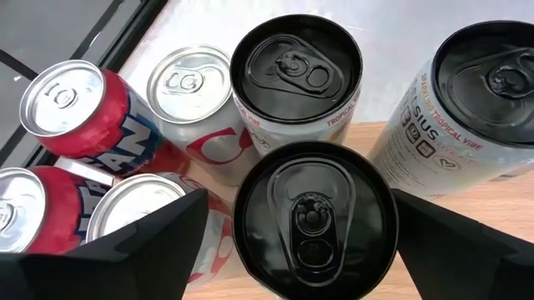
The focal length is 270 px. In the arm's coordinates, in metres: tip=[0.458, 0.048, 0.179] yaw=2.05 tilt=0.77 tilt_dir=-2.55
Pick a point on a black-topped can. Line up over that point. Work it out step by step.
Black-topped can: pixel (313, 221)
Spot straight below the gripper: (294, 199)
Offset right in the image ~ 0.006 m
Offset up in the image ~ -0.012 m
Image right, in the arm's axes = (cos(yaw), sin(yaw)) = (cos(2.05), sin(2.05)) = (-0.461, 0.887)
Image up, in the arm's axes = (-sin(yaw), cos(yaw)) = (-0.887, -0.461)
Move = offset right * image right + offset up * image up = 0.006 * (-0.461, 0.887) + (-0.012) * (-0.887, -0.461) = (0.008, 0.011) m
New position = tip + move = (0.458, 0.048) + (0.008, 0.011) = (0.466, 0.059) m
Length of the move = sqrt(0.008**2 + 0.011**2) = 0.014 m
Lined up before the move (within 0.02 m)? 0.014 < 0.02, so yes
